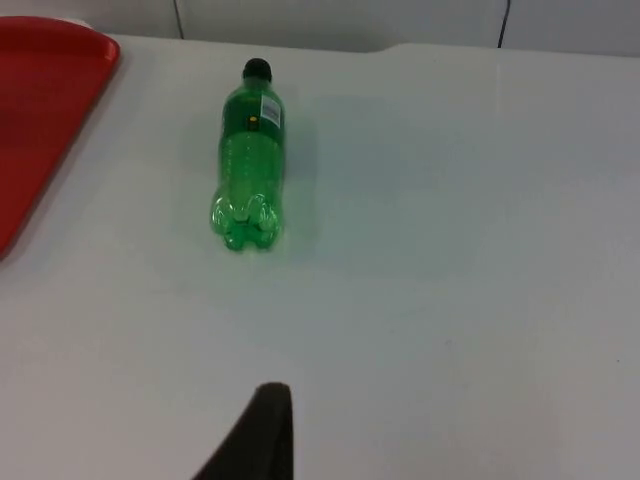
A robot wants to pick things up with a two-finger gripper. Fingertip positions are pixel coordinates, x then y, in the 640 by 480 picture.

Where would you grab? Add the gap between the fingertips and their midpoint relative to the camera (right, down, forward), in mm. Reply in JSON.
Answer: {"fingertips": [[208, 163], [294, 161]], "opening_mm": 80, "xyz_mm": [-62, -88, 566]}

